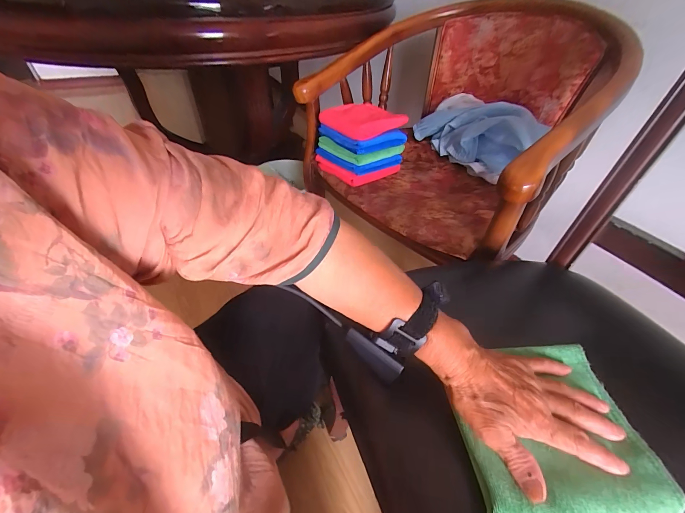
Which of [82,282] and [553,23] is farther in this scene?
[553,23]

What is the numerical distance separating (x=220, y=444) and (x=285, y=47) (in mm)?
881

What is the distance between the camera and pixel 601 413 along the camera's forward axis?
301 mm

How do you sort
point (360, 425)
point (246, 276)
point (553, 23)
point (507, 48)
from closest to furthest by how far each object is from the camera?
point (246, 276) → point (360, 425) → point (553, 23) → point (507, 48)

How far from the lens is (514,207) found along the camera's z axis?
489 mm

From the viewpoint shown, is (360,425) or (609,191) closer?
(360,425)

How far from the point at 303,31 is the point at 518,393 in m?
0.90

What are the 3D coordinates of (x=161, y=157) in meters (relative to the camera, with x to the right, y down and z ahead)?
(-0.121, -0.066, 0.204)

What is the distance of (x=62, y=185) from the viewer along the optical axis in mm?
166

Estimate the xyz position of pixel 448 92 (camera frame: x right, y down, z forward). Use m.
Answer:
(0.330, -0.510, 0.954)

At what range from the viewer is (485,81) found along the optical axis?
877mm

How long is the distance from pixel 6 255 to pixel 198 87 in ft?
4.76

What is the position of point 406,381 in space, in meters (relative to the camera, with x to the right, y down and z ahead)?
(0.076, 0.148, 0.364)

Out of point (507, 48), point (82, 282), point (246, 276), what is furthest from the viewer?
point (507, 48)

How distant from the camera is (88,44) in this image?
2.600 feet

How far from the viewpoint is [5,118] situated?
149 mm

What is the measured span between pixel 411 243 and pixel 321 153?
1.215 ft

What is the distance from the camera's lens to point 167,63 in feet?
2.61

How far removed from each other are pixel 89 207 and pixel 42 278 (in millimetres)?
46

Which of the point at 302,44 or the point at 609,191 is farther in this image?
the point at 302,44

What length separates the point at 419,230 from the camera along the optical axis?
2.204 feet

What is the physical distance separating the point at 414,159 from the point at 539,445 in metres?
0.83

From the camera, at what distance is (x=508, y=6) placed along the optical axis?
2.722 ft
